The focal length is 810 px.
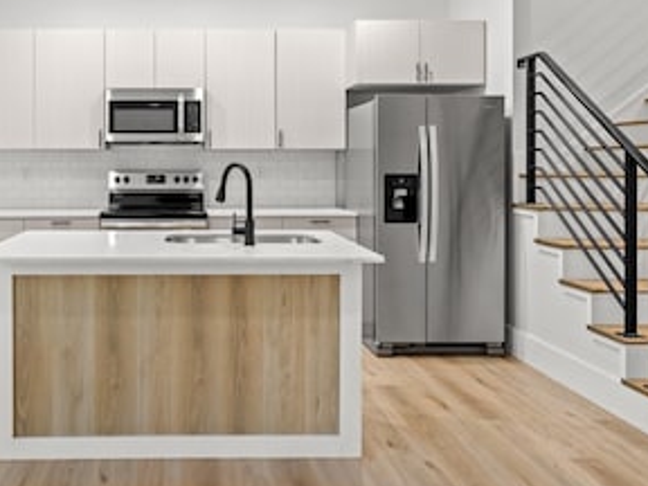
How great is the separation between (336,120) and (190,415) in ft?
10.5

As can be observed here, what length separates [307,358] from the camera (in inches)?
132

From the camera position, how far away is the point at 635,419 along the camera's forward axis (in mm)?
3998

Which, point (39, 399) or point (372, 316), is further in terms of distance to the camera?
point (372, 316)

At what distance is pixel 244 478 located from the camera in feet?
10.3

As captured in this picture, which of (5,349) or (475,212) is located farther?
(475,212)

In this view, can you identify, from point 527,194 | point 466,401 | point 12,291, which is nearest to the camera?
point 12,291

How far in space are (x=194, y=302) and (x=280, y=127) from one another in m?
2.91

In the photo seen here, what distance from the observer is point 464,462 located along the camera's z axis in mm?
3421

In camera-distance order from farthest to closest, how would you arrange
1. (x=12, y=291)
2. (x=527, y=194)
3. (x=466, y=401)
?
(x=527, y=194) > (x=466, y=401) > (x=12, y=291)

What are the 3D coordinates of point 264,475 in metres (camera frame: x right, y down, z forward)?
(-0.24, 0.88, 3.17)

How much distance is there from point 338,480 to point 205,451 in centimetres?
53

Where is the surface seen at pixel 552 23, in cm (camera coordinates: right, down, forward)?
(156, -154, 590)

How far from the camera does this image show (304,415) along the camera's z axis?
3360 millimetres

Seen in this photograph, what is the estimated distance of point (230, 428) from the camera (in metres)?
3.31

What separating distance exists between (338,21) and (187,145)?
1.55m

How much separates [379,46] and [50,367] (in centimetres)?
352

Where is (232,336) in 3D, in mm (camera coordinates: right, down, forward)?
(-371, 373, 3273)

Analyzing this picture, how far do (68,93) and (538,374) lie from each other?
3.56 m

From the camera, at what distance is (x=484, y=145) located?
5.30 meters

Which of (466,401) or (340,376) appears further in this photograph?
(466,401)

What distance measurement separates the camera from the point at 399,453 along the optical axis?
3487 mm

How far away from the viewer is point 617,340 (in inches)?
162
